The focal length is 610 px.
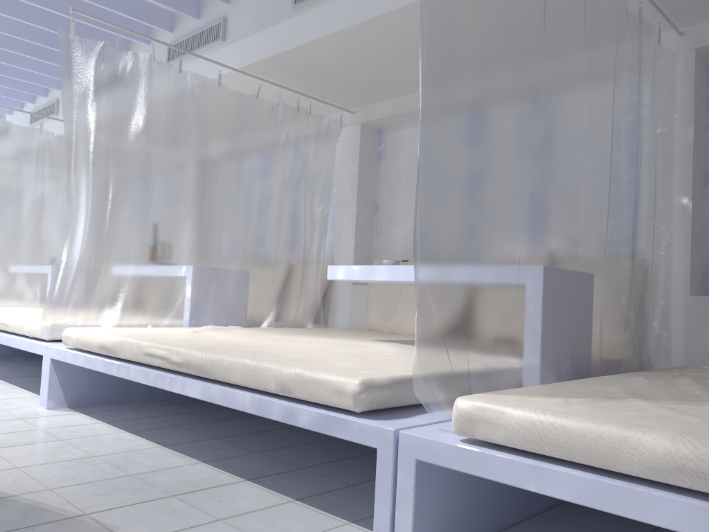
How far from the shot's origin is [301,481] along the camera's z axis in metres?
2.00

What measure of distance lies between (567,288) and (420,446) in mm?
934

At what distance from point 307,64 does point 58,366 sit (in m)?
2.18

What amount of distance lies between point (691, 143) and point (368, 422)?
2315mm

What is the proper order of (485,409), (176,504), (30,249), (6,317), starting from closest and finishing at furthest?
(485,409)
(176,504)
(6,317)
(30,249)

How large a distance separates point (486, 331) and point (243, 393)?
0.75 metres

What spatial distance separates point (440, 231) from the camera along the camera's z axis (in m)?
1.59

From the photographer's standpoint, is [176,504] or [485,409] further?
[176,504]

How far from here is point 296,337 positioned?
2.98m

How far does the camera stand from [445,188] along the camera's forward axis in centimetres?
160

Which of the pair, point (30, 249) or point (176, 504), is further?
point (30, 249)

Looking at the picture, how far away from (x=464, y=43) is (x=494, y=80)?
190mm

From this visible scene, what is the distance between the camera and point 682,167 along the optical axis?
294cm

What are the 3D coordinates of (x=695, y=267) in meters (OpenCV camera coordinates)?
(1.63, 0.01, 2.94)

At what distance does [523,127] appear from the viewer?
6.20 ft

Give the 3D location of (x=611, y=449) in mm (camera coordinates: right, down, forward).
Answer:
(464, 330, 1107)

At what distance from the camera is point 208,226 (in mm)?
3624

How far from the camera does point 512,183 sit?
1802mm

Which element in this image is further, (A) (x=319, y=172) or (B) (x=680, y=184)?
(A) (x=319, y=172)

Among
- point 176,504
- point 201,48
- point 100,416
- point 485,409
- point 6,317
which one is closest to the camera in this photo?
point 485,409

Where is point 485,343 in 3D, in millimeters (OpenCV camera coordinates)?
(374, 224, 1762)

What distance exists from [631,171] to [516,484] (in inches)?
69.4

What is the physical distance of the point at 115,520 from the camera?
1584mm
